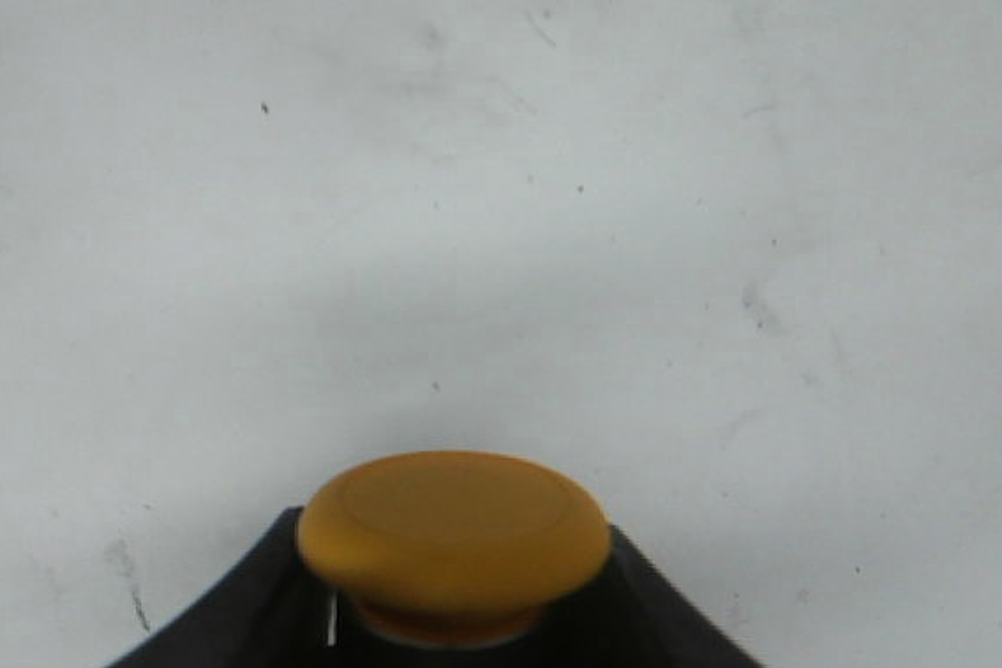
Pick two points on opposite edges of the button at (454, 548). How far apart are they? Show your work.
True size ≈ 3.7 cm
Edge pixels: (299, 548), (609, 548)
Size in the image = 609 − 299 = 310 px
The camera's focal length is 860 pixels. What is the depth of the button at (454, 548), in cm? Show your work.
Depth = focal length × true size / size in the image = 860 × 3.7 / 310 = 10.3 cm
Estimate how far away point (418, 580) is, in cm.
9.4
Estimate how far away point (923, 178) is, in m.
0.243
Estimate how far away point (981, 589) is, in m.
0.245
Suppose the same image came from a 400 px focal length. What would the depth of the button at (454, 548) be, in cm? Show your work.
Depth = focal length × true size / size in the image = 400 × 3.7 / 310 = 4.8 cm
